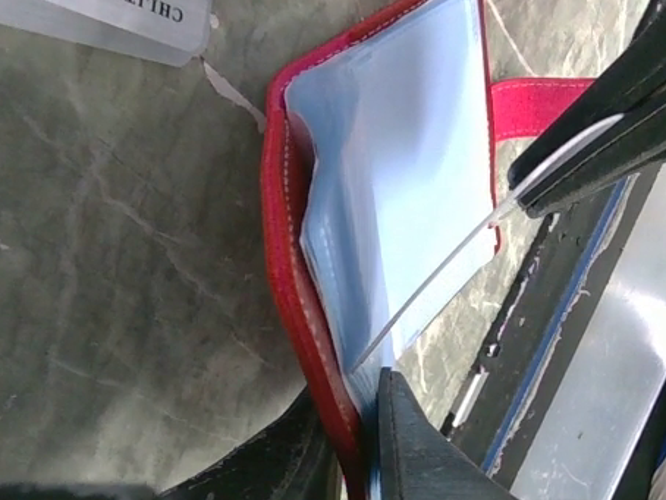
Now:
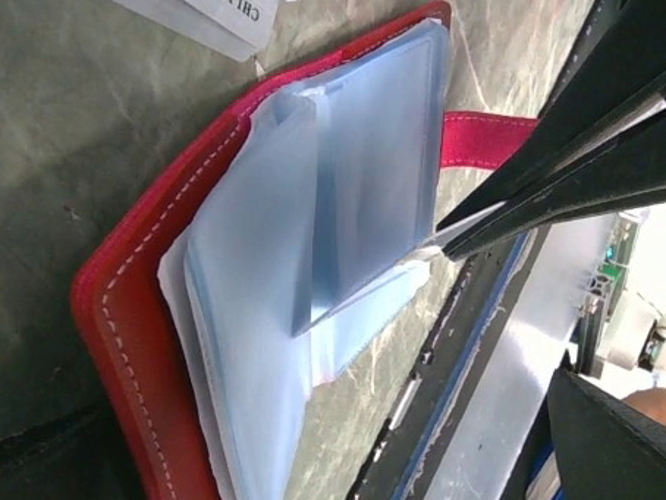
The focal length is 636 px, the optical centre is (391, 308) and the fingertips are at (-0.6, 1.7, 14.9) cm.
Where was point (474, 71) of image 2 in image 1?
[512, 38]
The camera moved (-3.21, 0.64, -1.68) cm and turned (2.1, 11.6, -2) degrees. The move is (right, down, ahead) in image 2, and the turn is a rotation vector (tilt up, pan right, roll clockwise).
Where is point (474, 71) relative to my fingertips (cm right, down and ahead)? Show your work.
In image 1: (512, 38)
Lens distortion: small
With the camera's turn undone = (512, 38) rotated by (-2.1, -11.6, 2) degrees = (390, 72)
Parallax in x = 390 - 474 = -84 px
Pixels from centre = 390 - 391 = -1 px
Depth = (focal length × move right - pixels from centre × move ahead) / parallax = (636 × (-3.21) - (-1) × (-1.68)) / (-84) = (-2041.56 - 1.68) / (-84) = -2043.24 / (-84) = 24.3 cm
Right of the camera = (x - centre x) × depth / focal length = (474 - 391) × 24.3 / 636 = 3.2 cm
Down from the camera = (y - centre y) × depth / focal length = (71 - 308) × 24.3 / 636 = -9.1 cm
Offset = (right, down, depth) - fingertips = (3.2, -9.1, 24.3) - (-0.6, 1.7, 14.9) = (3.8, -10.8, 9.4) cm
Between the fingers? no
